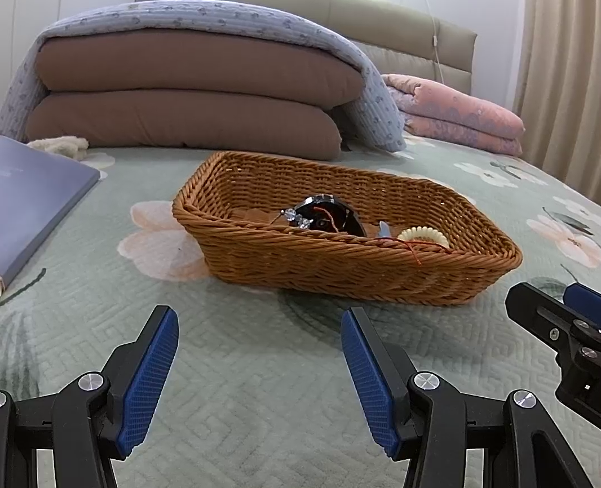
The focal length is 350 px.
<question>Of the surface at (29, 335) and the surface at (443, 65), which sits deeper in the scene?
A. the surface at (29, 335) B. the surface at (443, 65)</question>
<answer>B</answer>
<question>How far is the surface at (301, 329) from me, looking through this camera?
A. 240mm B. 143mm</question>
<answer>A</answer>
<question>At what distance from the camera does the surface at (54, 262) appear?
A. 422mm B. 246mm C. 143mm</question>
<answer>B</answer>
<question>Tell me: the surface at (416, 344) or the surface at (403, 382), which is nearer the camera?
A. the surface at (416, 344) B. the surface at (403, 382)</question>
<answer>B</answer>
<question>So how far is the surface at (403, 382) from the surface at (416, 344)?
A. 261mm B. 119mm C. 176mm D. 387mm</question>
<answer>C</answer>
<question>Is the camera more than 400mm away from the surface at (410, 333)?
A. Yes B. No</question>
<answer>B</answer>
